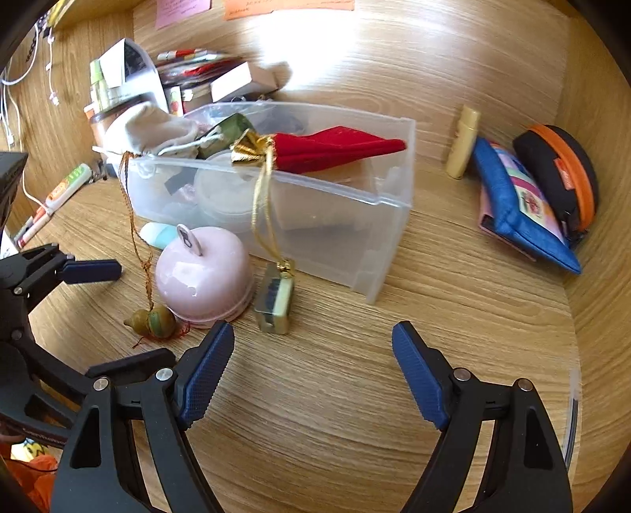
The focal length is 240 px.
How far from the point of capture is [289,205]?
0.397 ft

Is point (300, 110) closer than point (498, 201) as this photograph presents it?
No

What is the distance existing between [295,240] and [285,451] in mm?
116

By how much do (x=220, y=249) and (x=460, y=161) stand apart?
0.30 m

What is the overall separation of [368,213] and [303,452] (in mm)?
119

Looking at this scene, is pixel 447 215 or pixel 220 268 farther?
pixel 447 215

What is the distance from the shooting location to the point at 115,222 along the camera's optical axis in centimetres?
20.5

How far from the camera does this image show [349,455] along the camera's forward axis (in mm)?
92

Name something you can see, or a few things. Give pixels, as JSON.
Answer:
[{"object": "clear plastic bin", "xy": [335, 221]}]

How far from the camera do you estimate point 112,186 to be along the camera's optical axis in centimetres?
26.3

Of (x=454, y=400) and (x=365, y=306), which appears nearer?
(x=454, y=400)

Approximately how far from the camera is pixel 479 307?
149mm

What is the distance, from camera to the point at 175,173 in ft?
0.45

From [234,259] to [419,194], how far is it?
21.0 centimetres

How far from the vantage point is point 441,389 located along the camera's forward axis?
0.207 feet

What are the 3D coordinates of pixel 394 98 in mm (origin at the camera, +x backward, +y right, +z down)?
(-269, 115, -227)

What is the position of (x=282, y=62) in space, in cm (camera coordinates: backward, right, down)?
(-27.5, -4.3, -30.0)

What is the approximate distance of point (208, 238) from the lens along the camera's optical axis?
0.433 feet
